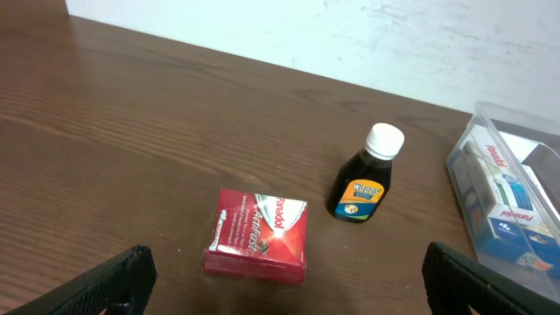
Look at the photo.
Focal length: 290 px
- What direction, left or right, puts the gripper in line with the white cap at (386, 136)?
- right
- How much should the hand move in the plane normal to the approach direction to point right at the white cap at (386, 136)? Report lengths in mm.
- right: 92mm, down: 21mm
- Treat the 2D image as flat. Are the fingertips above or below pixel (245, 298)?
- above
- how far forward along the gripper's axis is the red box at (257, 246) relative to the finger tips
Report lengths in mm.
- 107mm
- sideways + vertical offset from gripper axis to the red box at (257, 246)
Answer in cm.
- left: 2.0cm, down: 9.5cm
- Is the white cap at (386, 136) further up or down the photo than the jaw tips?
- up
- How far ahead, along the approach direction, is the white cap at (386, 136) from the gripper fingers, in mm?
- 163mm
